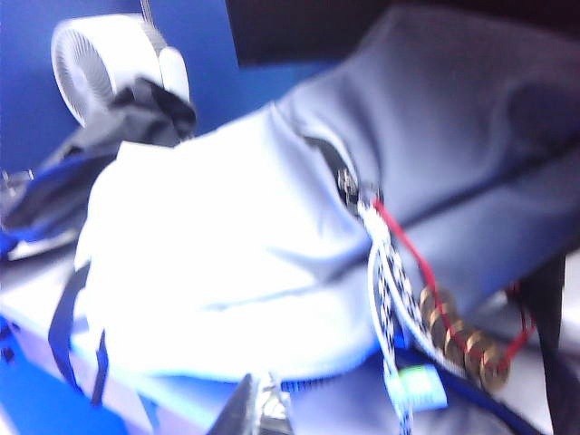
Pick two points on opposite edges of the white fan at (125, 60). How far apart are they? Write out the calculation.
Physical size ≈ 23.3 cm
Endpoints: (55, 77), (175, 49)
Size in pixels = √((175 − 55)² + (77 − 49)²) = 123 px
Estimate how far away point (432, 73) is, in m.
0.308
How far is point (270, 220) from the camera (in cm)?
29.3
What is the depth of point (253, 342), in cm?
25.4
